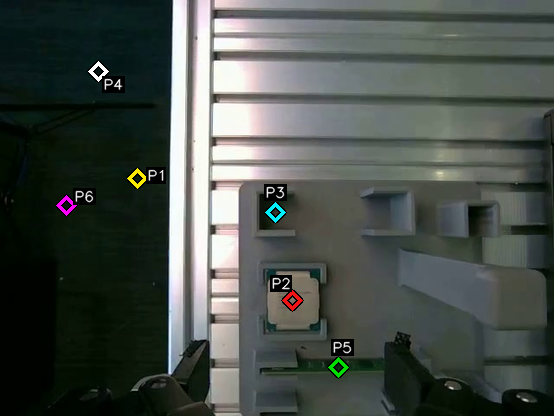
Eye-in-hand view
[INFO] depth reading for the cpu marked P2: 286mm
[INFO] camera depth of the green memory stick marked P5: 284mm
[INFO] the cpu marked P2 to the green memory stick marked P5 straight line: 67mm
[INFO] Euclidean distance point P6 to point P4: 469mm
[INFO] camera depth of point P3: 305mm
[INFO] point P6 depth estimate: 1138mm
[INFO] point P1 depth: 1142mm
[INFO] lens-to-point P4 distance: 1159mm
